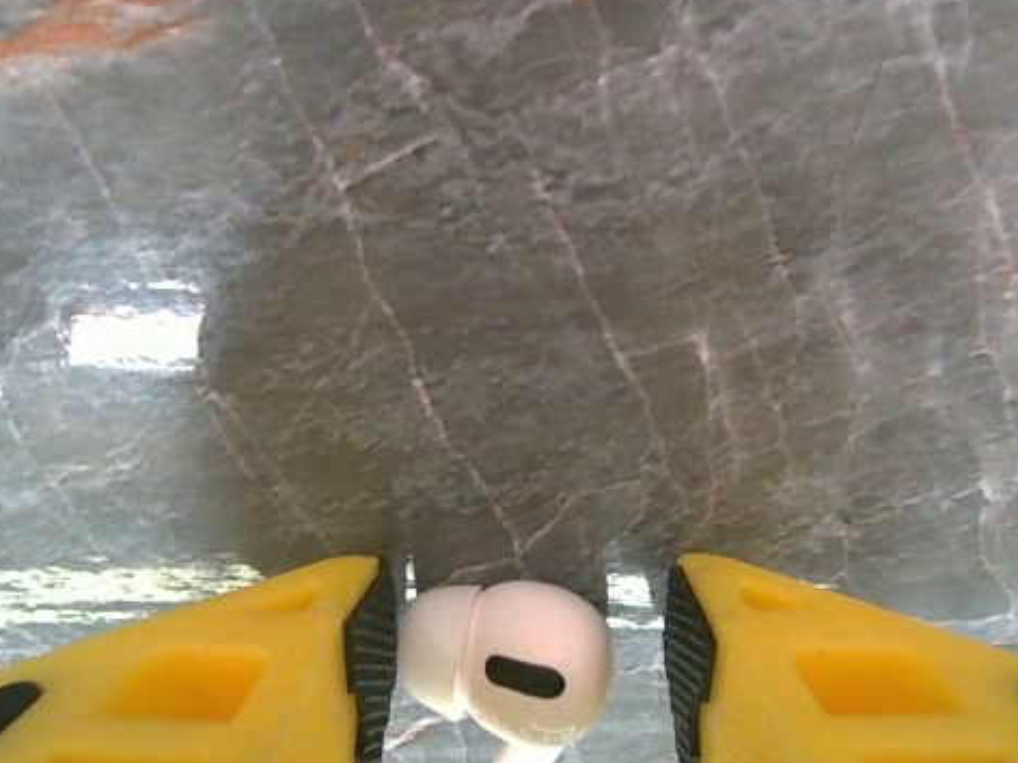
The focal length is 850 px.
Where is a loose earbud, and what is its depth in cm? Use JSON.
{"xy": [501, 664], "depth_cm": 8.3}
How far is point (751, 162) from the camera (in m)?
0.072
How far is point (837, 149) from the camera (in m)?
0.071
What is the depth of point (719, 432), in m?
0.083
